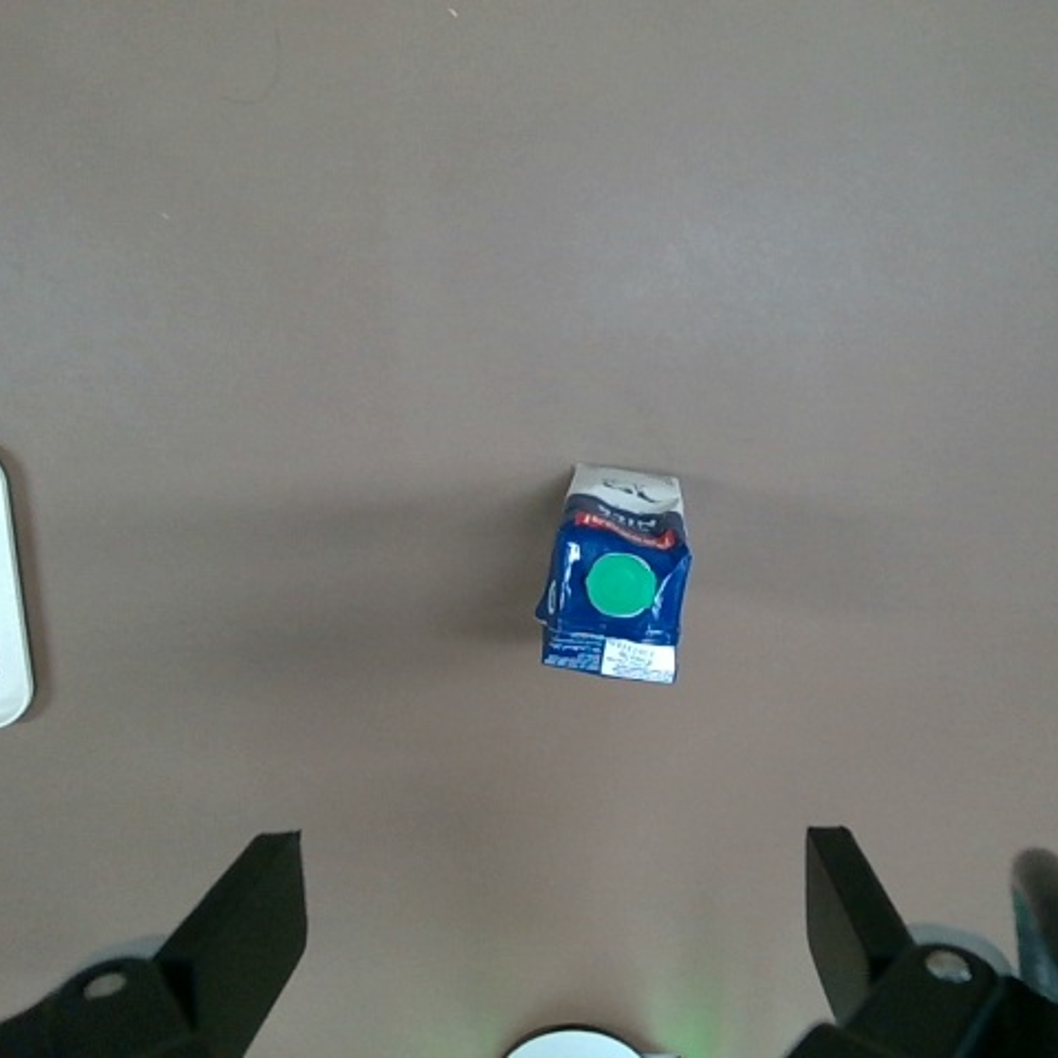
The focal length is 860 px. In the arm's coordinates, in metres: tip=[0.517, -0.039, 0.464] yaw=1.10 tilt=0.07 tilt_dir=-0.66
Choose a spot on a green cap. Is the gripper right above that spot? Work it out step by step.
Green cap: pixel (622, 585)
Where the gripper would land: (591, 550)
Gap right in the picture ≈ 0.016 m
Gap up in the picture ≈ -0.016 m
Picture right, in the arm's axes = (cos(yaw), sin(yaw)) = (cos(1.10), sin(1.10)) = (0.454, 0.891)
Picture up, in the arm's axes = (-sin(yaw), cos(yaw)) = (-0.891, 0.454)
Move = gap right × picture right + gap up × picture up = 0.016 × (0.454, 0.891) + (-0.016) × (-0.891, 0.454) = (0.022, 0.007) m
Target = tip + move = (0.517, -0.039) + (0.022, 0.007) = (0.539, -0.032) m
Distance to move = √(0.022² + 0.007²) = 0.023 m
Lined up (within 0.02 m)? 0.023 ≥ 0.02, so no
